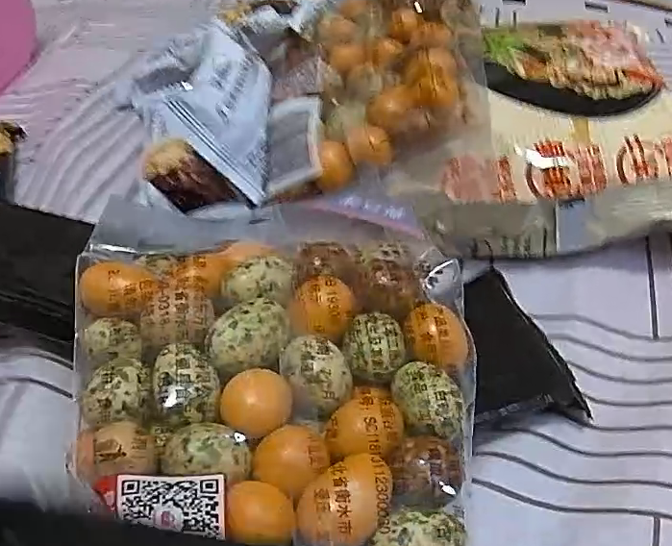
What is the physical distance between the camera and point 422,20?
0.968ft

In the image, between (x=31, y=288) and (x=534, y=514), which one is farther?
(x=31, y=288)

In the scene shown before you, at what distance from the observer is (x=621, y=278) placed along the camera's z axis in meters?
0.25

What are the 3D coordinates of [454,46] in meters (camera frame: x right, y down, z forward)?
(0.048, -0.092, 0.280)

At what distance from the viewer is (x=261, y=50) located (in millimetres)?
322

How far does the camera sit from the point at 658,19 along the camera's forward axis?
442mm

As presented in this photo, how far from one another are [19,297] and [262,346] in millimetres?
101

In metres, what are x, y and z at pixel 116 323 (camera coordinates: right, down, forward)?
(-0.048, 0.010, 0.154)

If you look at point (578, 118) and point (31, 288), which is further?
point (578, 118)

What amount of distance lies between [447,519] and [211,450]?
0.05 meters

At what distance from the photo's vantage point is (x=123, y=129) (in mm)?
334

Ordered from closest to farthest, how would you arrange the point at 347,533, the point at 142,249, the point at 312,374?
1. the point at 347,533
2. the point at 312,374
3. the point at 142,249

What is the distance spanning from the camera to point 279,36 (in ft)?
1.06

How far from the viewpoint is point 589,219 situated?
241mm

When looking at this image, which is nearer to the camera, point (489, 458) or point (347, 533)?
point (347, 533)

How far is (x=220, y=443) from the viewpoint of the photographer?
132 millimetres

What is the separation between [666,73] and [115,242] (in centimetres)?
33.9

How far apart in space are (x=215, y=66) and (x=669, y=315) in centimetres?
19.7

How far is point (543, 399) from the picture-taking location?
20.4 cm

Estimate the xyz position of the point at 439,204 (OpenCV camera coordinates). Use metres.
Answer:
(0.035, -0.024, 0.244)

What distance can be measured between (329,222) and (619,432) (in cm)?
10.7

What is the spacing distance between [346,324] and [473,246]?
0.11 m

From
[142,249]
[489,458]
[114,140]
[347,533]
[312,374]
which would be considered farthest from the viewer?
[114,140]
